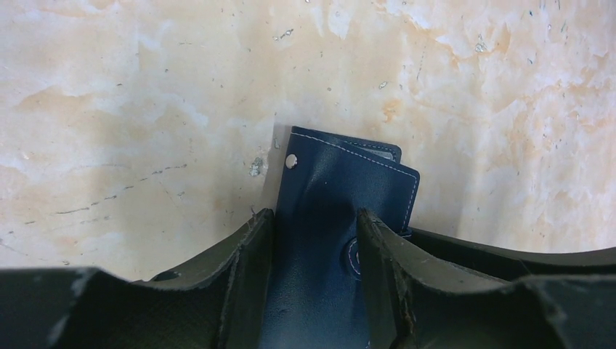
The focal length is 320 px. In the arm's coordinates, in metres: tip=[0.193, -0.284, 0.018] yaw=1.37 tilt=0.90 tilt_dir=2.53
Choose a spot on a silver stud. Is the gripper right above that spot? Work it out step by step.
Silver stud: pixel (291, 159)
Where the gripper would land: (313, 215)
Error right in the image ≈ -0.012 m
Error up in the image ≈ 0.027 m
Image right, in the arm's axes = (cos(yaw), sin(yaw)) = (cos(1.37), sin(1.37)) = (0.199, 0.980)
Image up, in the arm's axes = (-sin(yaw), cos(yaw)) = (-0.980, 0.199)
Move = error right × image right + error up × image up = -0.012 × (0.199, 0.980) + 0.027 × (-0.980, 0.199) = (-0.029, -0.006) m
Goal = tip + move = (0.193, -0.284) + (-0.029, -0.006) = (0.164, -0.290) m
Distance to move = √((-0.029)² + (-0.006)²) = 0.030 m
Lined up (within 0.02 m)? 0.030 ≥ 0.02, so no
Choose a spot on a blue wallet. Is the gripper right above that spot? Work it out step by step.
Blue wallet: pixel (345, 176)
Where the gripper would land: (313, 215)
Error right in the image ≈ 0.013 m
Error up in the image ≈ 0.019 m
Image right, in the arm's axes = (cos(yaw), sin(yaw)) = (cos(1.37), sin(1.37)) = (0.199, 0.980)
Image up, in the arm's axes = (-sin(yaw), cos(yaw)) = (-0.980, 0.199)
Move = error right × image right + error up × image up = 0.013 × (0.199, 0.980) + 0.019 × (-0.980, 0.199) = (-0.016, 0.017) m
Goal = tip + move = (0.193, -0.284) + (-0.016, 0.017) = (0.177, -0.267) m
Distance to move = √((-0.016)² + 0.017²) = 0.023 m
Lined up (within 0.02 m)? 0.023 ≥ 0.02, so no
